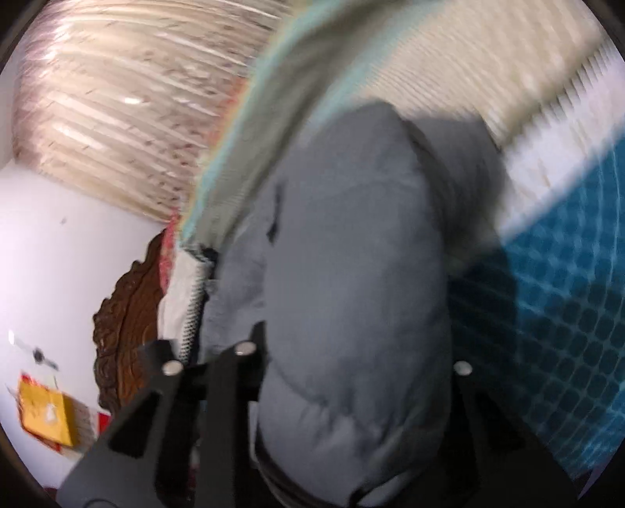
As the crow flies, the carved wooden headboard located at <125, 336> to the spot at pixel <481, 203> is 150.9 cm.
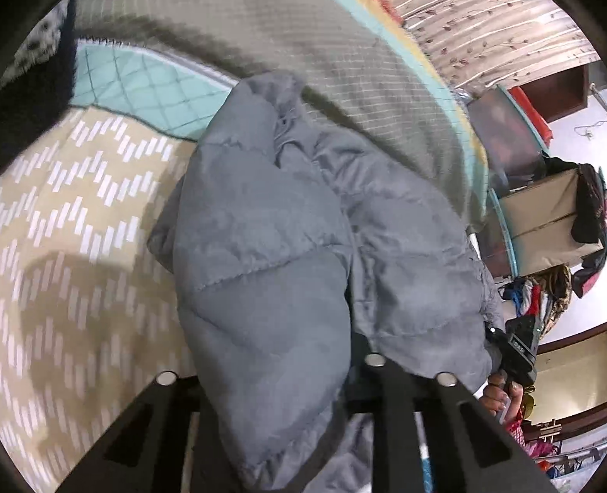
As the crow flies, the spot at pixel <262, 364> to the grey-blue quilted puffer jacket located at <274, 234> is 4.8 cm.
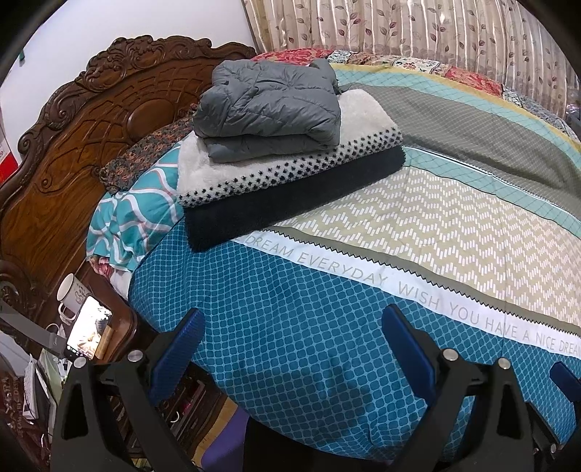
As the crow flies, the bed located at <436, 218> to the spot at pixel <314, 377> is 32.1 cm.
